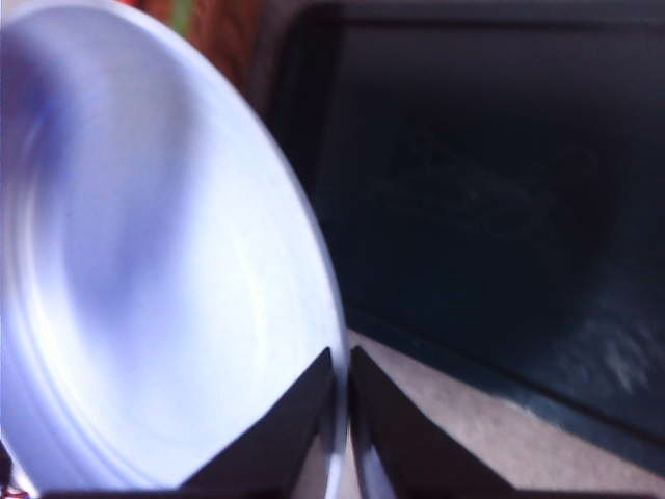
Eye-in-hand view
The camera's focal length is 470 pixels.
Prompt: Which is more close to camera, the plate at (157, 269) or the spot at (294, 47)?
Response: The plate at (157, 269).

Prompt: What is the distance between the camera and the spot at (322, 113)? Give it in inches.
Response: 10.3 inches.

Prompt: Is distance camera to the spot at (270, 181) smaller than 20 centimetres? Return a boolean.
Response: True

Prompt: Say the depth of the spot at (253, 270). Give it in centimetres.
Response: 14.4 centimetres.

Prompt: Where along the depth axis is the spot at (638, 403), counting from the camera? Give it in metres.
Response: 0.171 metres.

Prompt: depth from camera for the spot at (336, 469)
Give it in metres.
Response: 0.104 metres.

